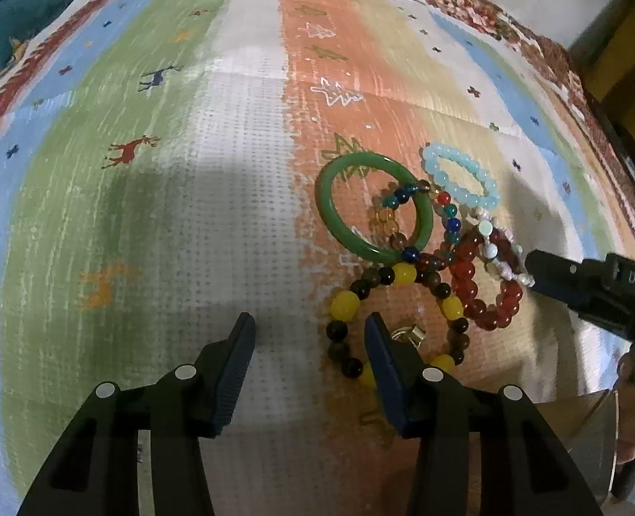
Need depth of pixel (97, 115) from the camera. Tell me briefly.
That's 13.5 centimeters.
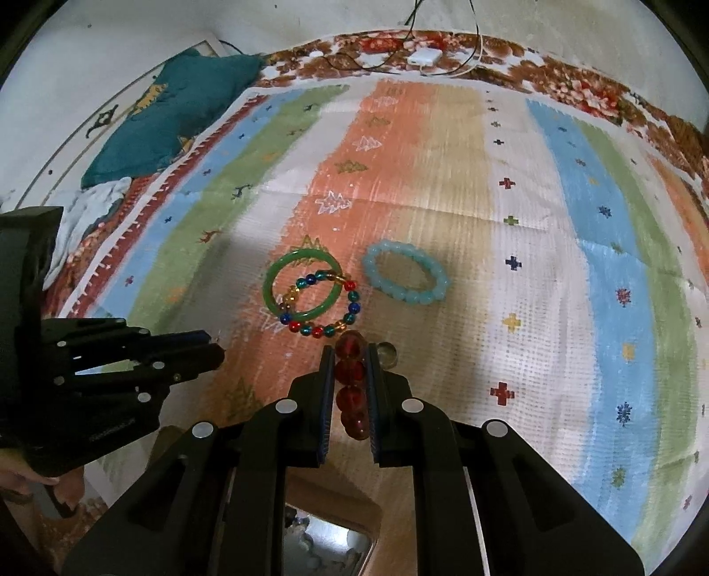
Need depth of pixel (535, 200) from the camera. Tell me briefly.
That's 24.4 centimeters.
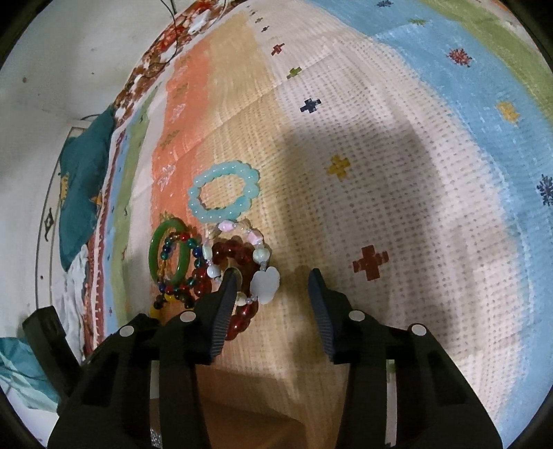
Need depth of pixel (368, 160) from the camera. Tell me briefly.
That's 10.9 centimeters.
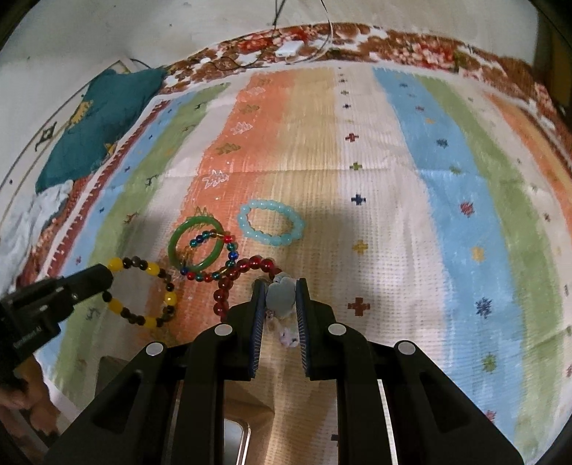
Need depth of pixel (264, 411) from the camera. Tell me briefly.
That's 14.5 centimeters.
